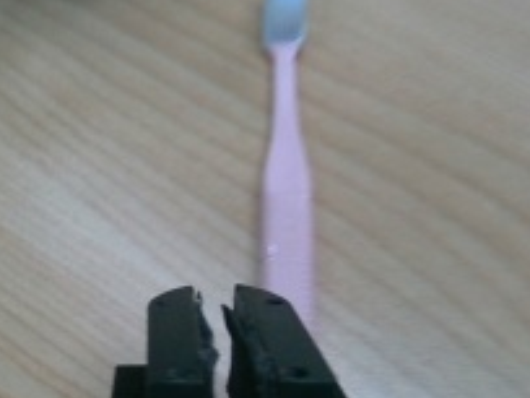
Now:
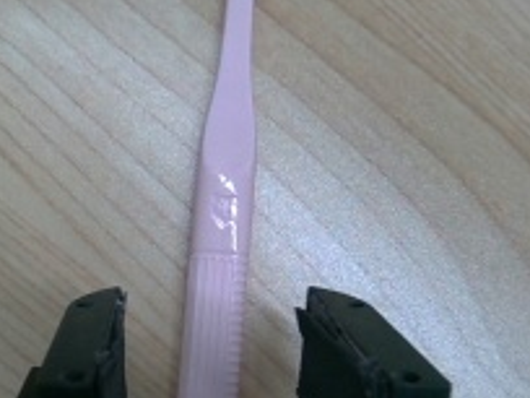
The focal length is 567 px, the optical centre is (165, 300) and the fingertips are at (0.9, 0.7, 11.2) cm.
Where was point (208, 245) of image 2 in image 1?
[276, 260]
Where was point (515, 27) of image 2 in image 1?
[513, 92]
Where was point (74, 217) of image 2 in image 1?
[155, 249]
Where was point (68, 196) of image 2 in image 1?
[151, 234]
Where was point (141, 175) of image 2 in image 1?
[212, 215]
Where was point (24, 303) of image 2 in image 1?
[109, 319]
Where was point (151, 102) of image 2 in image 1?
[218, 164]
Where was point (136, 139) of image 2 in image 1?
[206, 190]
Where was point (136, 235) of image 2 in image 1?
[210, 259]
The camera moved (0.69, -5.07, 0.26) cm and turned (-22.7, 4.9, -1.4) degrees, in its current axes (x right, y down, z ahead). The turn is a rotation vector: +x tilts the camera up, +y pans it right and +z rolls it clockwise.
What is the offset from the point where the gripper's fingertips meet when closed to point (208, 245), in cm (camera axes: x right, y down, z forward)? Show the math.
Match in image 1: (276, 260)
Lens distortion: small
Without the rotation = (276, 260) rotated by (22.7, -4.9, 1.4) degrees = (239, 19)
Disparity in y = 19 - 245 = -226 px
Pixels from centre = 19 - 300 = -281 px
Depth = (focal length * move down - pixels from centre * move ahead) / disparity = (567 * (-5.07) - (-281) * 0.26) / (-226) = (-2874.69 - (-73.06)) / (-226) = -2801.63 / (-226) = 12.4 cm
Right of the camera = (x - centre x) * depth / focal length = (208 - 165) * 12.4 / 567 = 0.9 cm
Down from the camera = (y - centre y) * depth / focal length = (245 - 300) * 12.4 / 567 = -1.2 cm
Offset = (right, down, depth) - fingertips = (0.9, -1.2, 12.4) - (0.9, 0.7, 11.2) = (0.0, -1.9, 1.2) cm
Is that point where the fingertips would close? no
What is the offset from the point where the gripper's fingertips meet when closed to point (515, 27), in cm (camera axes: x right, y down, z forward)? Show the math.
Match in image 1: (513, 92)
Lens distortion: small
Without the rotation = (513, 92) rotated by (22.7, -4.9, 1.4) degrees = (538, -191)
Disparity in y = -191 - 27 = -218 px
Pixels from centre = -191 - 300 = -491 px
Depth = (focal length * move down - pixels from centre * move ahead) / disparity = (567 * (-5.07) - (-491) * 0.26) / (-218) = (-2874.69 - (-127.66)) / (-218) = -2747.03 / (-218) = 12.6 cm
Right of the camera ≈ 7.9 cm
Down from the camera ≈ -6.2 cm
Offset = (right, down, depth) - fingertips = (7.9, -6.2, 12.6) - (0.9, 0.7, 11.2) = (7.0, -6.9, 1.4) cm
Is that point where the fingertips would close? no
